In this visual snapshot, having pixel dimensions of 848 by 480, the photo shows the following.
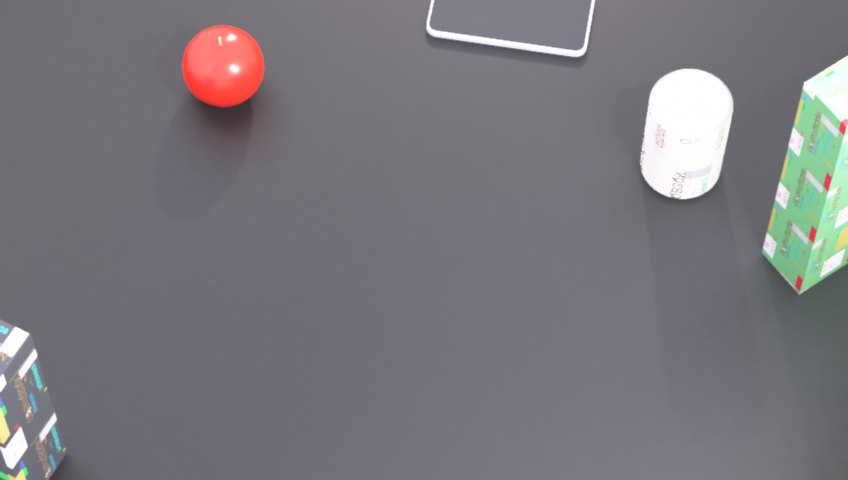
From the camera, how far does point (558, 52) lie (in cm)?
220.8

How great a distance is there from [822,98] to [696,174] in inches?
9.87

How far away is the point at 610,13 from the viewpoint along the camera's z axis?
223.7cm

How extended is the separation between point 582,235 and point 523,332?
11.5cm

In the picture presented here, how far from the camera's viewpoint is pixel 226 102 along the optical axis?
214.8 cm

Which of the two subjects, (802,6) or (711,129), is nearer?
(711,129)

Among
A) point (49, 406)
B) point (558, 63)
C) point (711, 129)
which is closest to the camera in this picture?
point (49, 406)

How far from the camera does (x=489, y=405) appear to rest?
2021 millimetres

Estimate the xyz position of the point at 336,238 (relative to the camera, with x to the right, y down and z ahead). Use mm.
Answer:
(-80, -1, 2108)

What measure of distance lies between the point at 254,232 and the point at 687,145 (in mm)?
400

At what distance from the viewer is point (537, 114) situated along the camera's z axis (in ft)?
7.14

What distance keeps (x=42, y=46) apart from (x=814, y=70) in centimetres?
73.7

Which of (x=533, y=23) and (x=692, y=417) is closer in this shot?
(x=692, y=417)

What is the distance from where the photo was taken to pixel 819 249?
6.630 feet

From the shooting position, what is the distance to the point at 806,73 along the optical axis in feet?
7.22

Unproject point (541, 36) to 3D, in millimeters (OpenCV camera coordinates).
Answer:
(112, -194, 2213)

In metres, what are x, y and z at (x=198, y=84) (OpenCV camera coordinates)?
(-0.208, -0.143, 2.137)

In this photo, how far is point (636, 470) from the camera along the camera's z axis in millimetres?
1990

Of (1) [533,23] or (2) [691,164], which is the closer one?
(2) [691,164]

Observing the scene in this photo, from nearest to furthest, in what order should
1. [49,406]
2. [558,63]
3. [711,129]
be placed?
[49,406] < [711,129] < [558,63]

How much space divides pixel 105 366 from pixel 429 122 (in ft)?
1.26

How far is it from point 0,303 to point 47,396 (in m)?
0.20

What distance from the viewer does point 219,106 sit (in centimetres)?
216.5
